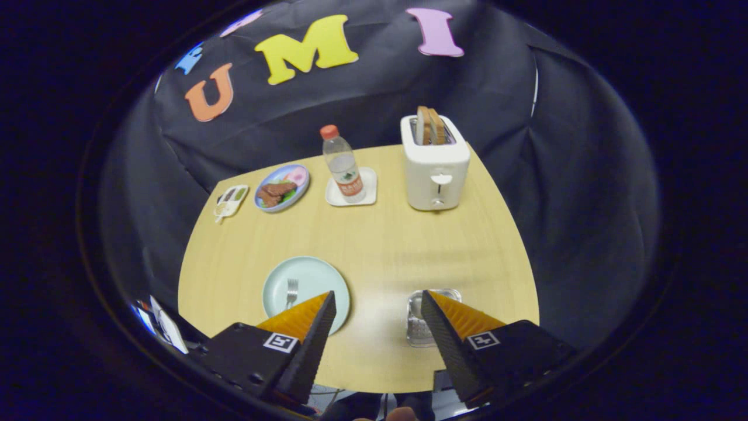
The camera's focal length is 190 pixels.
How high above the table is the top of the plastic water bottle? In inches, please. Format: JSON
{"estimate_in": 9.0}
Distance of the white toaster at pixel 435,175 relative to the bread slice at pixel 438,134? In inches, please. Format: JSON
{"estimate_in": 4.0}
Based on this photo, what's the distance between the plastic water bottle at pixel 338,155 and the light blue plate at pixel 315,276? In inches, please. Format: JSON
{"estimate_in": 11.2}
